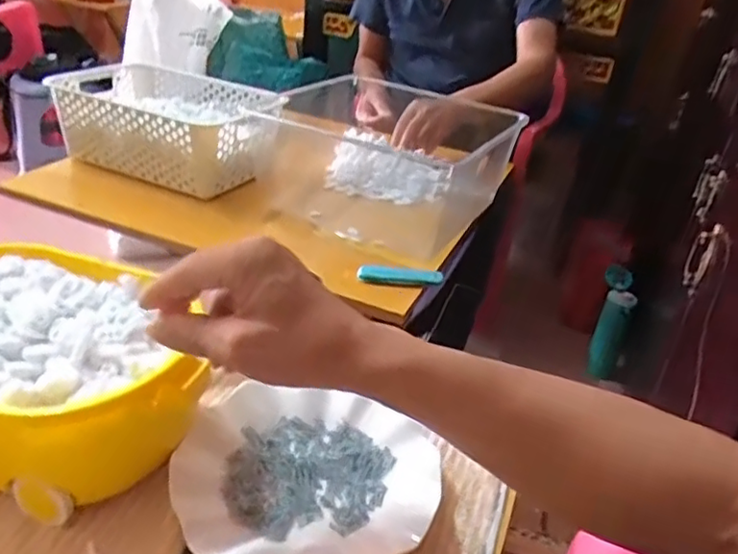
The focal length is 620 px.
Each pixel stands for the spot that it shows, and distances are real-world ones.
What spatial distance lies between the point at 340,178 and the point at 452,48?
1.632 ft

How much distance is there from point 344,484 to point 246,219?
49.2 cm

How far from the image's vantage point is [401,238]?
3.140 ft

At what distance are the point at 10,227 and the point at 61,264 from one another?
6.084ft

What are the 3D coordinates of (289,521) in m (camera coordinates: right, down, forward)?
(-0.053, 0.164, 0.414)

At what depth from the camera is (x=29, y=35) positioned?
211.4cm

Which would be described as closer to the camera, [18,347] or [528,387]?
[528,387]

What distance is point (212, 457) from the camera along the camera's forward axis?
0.451 meters

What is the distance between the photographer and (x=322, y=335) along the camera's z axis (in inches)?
13.09

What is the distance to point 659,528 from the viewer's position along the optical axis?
0.349 meters

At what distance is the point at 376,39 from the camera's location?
1465 millimetres

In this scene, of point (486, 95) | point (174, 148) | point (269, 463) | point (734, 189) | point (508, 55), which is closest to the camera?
point (269, 463)

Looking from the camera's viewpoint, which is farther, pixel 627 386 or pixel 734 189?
pixel 627 386

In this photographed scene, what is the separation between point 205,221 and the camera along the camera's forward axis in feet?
2.850

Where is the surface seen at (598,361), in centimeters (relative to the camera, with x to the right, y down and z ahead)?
(54.5, 20.0, 147.2)

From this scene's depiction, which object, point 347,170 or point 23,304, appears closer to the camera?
point 23,304

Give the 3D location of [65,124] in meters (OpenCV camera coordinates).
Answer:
(-0.453, -0.228, 0.926)

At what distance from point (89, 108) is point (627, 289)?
1.132 m

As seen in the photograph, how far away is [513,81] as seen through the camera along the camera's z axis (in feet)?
4.276

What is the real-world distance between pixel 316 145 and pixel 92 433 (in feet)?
2.365

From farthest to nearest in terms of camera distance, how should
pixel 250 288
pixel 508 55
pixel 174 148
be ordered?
pixel 508 55
pixel 174 148
pixel 250 288

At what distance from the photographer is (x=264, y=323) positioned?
32.7cm

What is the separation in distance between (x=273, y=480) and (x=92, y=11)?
8.300 feet
